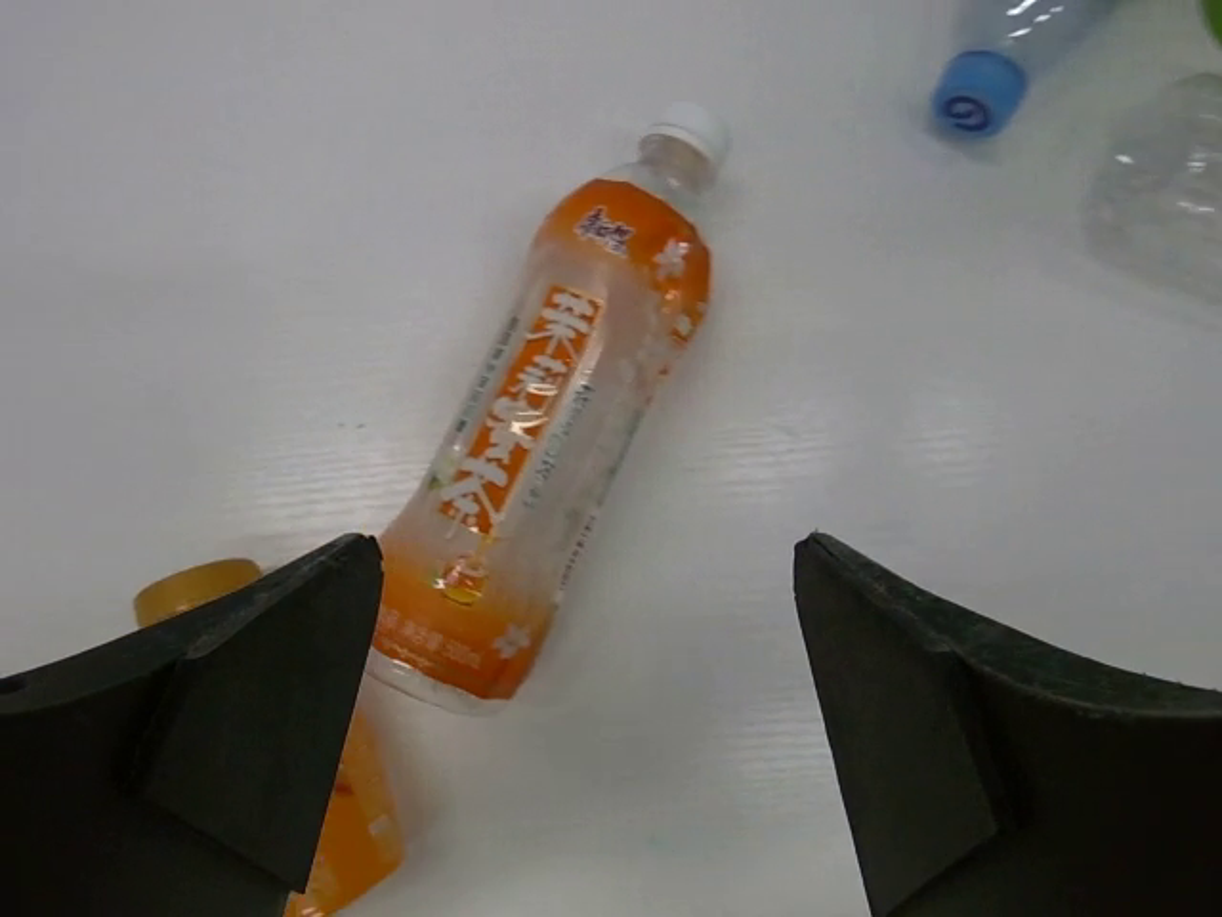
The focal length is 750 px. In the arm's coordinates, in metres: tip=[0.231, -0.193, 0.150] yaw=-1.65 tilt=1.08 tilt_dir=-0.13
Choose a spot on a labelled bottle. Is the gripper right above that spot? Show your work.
Labelled bottle: at (482, 549)
Where the gripper would land: (574, 573)
Gap right in the picture ≈ -0.028 m
Gap up in the picture ≈ 0.006 m
Picture right, in the arm's axes = (cos(yaw), sin(yaw)) = (cos(-1.65), sin(-1.65)) = (-0.079, -0.997)
Picture up, in the arm's axes = (-sin(yaw), cos(yaw)) = (0.997, -0.079)
Move = gap right × picture right + gap up × picture up = -0.028 × (-0.079, -0.997) + 0.006 × (0.997, -0.079) = (0.008, 0.027) m
New position = tip + move = (0.231, -0.193) + (0.008, 0.027) = (0.239, -0.166) m
Distance to move = √(0.008² + 0.027²) = 0.028 m
Lined up (within 0.02 m)? 0.028 ≥ 0.02, so no
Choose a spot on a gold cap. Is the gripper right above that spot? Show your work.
Gold cap: at (193, 587)
Where the gripper would land: (574, 573)
Gap right in the picture ≈ -0.121 m
Gap up in the picture ≈ -0.005 m
Picture right, in the arm's axes = (cos(yaw), sin(yaw)) = (cos(-1.65), sin(-1.65)) = (-0.079, -0.997)
Picture up, in the arm's axes = (-sin(yaw), cos(yaw)) = (0.997, -0.079)
Move = gap right × picture right + gap up × picture up = -0.121 × (-0.079, -0.997) + (-0.005) × (0.997, -0.079) = (0.005, 0.121) m
New position = tip + move = (0.231, -0.193) + (0.005, 0.121) = (0.236, -0.072) m
Distance to move = √(0.005² + 0.121²) = 0.121 m
Lined up (within 0.02 m)? 0.121 ≥ 0.02, so no
